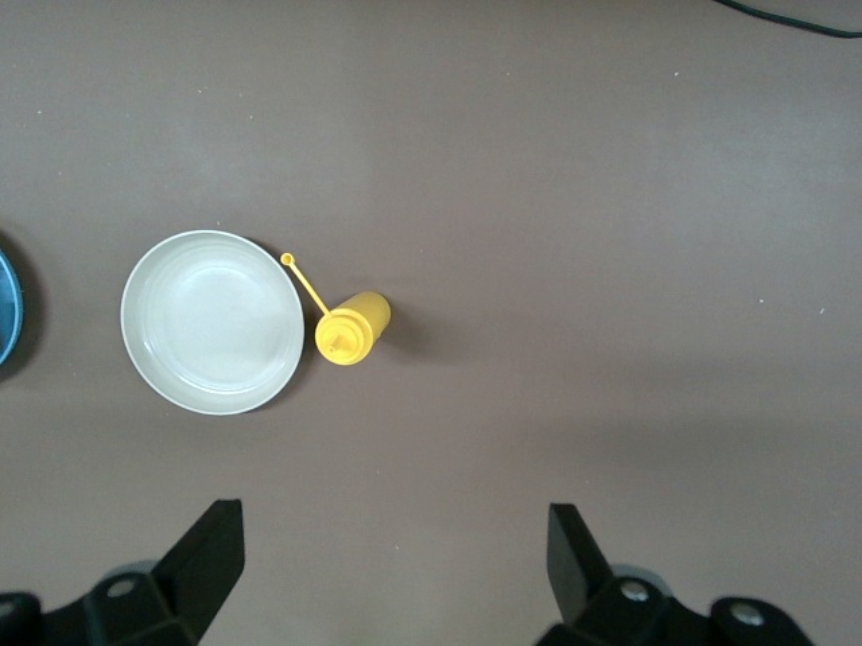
Operator: Is the yellow squeeze bottle positioned to the left or right of the gripper in this frame? Answer in a sentence.
Robot: In the photo, the yellow squeeze bottle is found to the left of the gripper.
Operator: Please tell me the depth of the yellow squeeze bottle as seen from the camera. Answer in a sentence.
Robot: The yellow squeeze bottle is at a depth of 419 mm.
Operator: In the image, to point at the yellow squeeze bottle, up or down for the end effector? Answer in a sentence.
Robot: Seen from the hand camera, aiming at the yellow squeeze bottle calls for a shift up.
